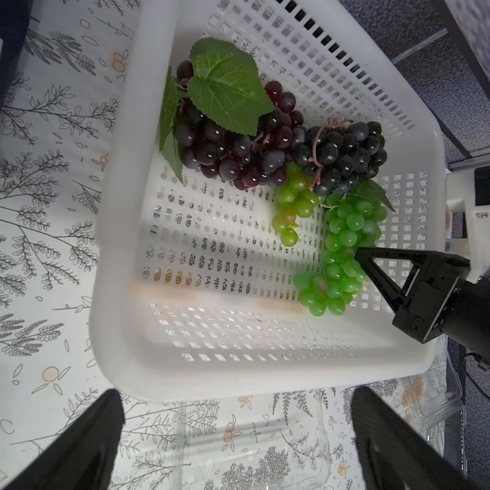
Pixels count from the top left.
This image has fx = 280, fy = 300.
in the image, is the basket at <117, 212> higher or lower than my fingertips Higher
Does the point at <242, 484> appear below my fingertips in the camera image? Yes
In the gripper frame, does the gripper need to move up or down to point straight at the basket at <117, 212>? Up
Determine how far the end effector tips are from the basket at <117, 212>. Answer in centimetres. About 8.2 centimetres
